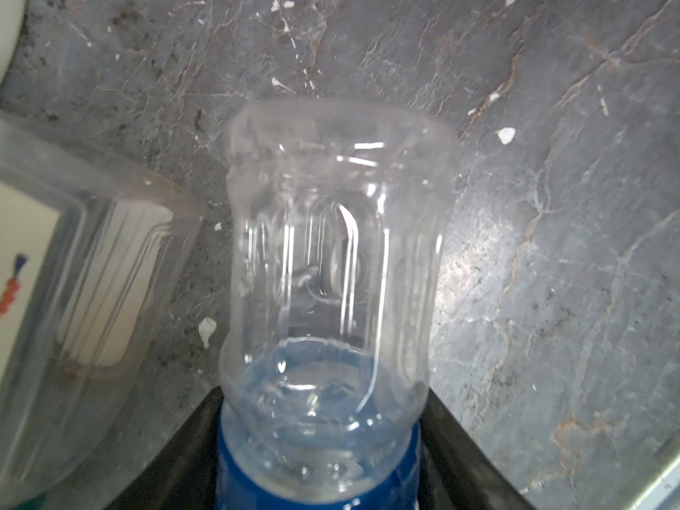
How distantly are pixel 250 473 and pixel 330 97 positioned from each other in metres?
0.13

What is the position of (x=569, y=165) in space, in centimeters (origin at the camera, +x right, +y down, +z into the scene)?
(10.4, -3.9, 13.6)

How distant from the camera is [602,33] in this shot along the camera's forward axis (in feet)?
0.43

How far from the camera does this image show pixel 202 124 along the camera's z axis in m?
0.12

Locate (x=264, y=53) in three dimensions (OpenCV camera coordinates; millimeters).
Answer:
(-34, -84, 122)

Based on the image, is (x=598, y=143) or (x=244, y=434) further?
(x=598, y=143)

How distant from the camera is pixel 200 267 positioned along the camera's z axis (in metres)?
0.13

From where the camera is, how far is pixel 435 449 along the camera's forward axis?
6.9cm

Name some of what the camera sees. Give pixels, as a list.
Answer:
- blue-labelled bottle (332, 247)

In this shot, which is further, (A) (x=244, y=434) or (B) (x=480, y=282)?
(B) (x=480, y=282)

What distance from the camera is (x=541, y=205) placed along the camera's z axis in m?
0.14

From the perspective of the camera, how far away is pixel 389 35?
12.5 cm

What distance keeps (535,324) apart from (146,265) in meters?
0.17

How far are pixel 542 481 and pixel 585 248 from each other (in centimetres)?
10.5

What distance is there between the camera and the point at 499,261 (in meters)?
0.14

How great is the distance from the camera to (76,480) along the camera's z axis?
13.2 cm

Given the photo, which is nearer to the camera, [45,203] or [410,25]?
[45,203]

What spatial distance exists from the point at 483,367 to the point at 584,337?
49mm
